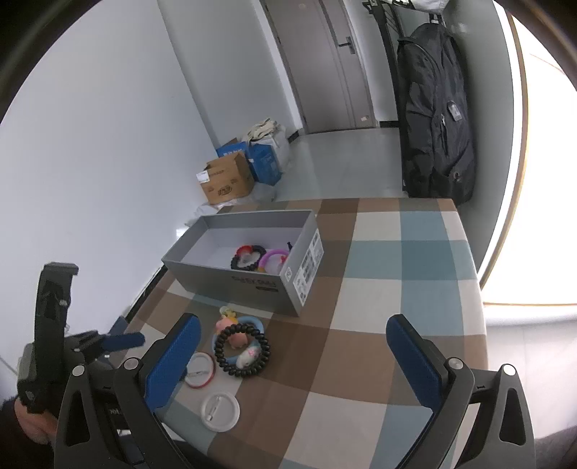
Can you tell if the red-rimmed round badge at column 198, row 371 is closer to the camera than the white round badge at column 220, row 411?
nope

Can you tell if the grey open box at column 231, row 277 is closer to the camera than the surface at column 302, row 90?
yep

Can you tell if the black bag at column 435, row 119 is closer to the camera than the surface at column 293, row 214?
nope

